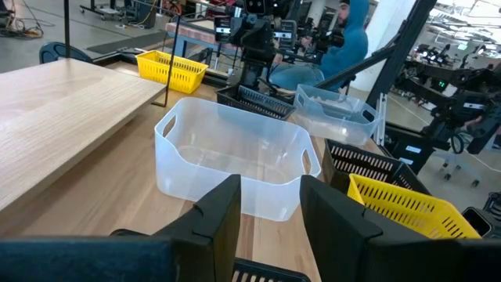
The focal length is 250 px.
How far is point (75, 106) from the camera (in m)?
0.35
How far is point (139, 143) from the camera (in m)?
0.39
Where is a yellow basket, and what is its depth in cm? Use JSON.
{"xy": [423, 212], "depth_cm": 35.7}
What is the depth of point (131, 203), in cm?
28.4
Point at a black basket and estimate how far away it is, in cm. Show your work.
Position in the image: (256, 100)
Edge pixels: (217, 91), (293, 111)
Span in the image = √((293 - 217)² + (111 - 91)²) = 79 px
Actual span ≈ 18.1 cm
Distance = focal length × actual span / span in the image = 250 × 18.1 / 79 = 57.3 cm
